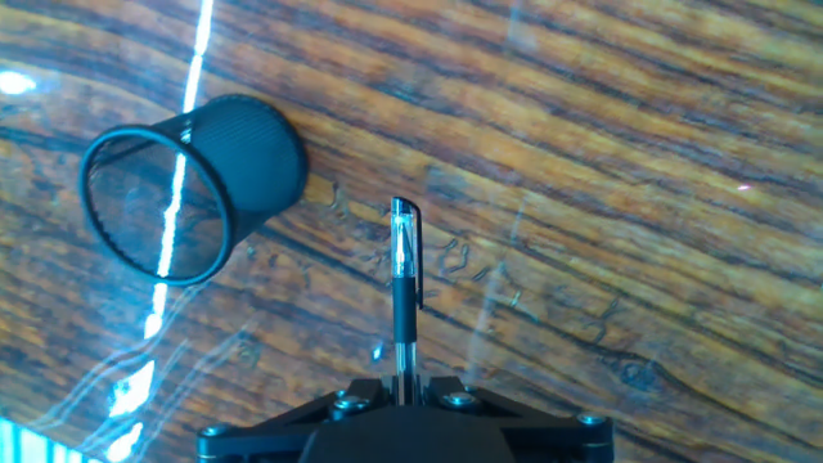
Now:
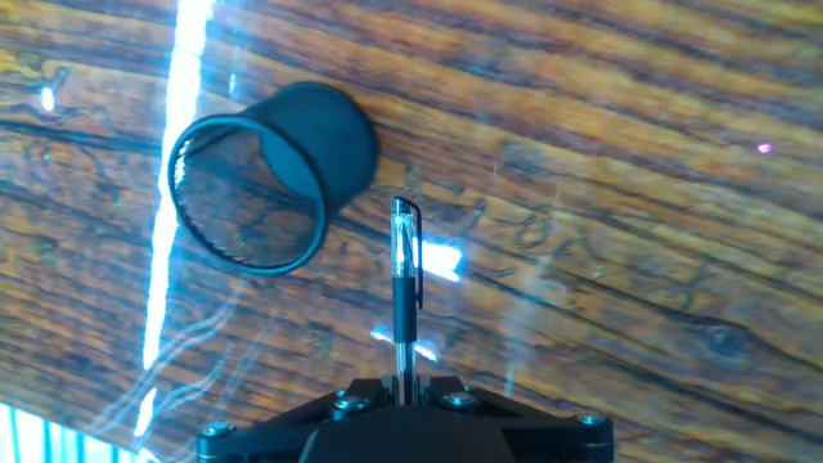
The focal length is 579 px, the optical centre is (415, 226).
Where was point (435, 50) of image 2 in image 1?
[362, 72]
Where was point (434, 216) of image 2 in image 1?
[360, 234]
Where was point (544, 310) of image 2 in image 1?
[465, 333]
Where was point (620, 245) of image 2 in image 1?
[537, 274]
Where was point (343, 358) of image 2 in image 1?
[271, 369]
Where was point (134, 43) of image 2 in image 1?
[71, 45]
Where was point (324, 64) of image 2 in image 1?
[255, 79]
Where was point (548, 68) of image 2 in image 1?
[470, 98]
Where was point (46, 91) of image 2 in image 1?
out of view
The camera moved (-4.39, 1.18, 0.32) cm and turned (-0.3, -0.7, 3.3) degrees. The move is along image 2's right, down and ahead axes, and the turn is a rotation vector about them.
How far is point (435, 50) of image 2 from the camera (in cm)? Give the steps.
Match in image 1: (362, 72)
Lens distortion: small
Corrected for the turn = (362, 72) rotated by (0.3, 0.7, -3.3) degrees = (360, 72)
Shift in x = 360 - 435 = -75 px
Pixels from centre = 360 - 415 = -55 px
Depth = (focal length * move right - pixels from centre * move ahead) / shift = (579 * (-4.39) - (-55) * 0.32) / (-75) = (-2541.81 - (-17.6)) / (-75) = -2524.21 / (-75) = 33.7 cm
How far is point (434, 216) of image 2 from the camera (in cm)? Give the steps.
Match in image 1: (360, 234)
Lens distortion: small
Corrected for the turn = (360, 234) rotated by (0.3, 0.7, -3.3) degrees = (368, 234)
Shift in x = 368 - 434 = -66 px
Pixels from centre = 368 - 415 = -47 px
Depth = (focal length * move right - pixels from centre * move ahead) / shift = (579 * (-4.39) - (-47) * 0.32) / (-66) = (-2541.81 - (-15.04)) / (-66) = -2526.77 / (-66) = 38.3 cm
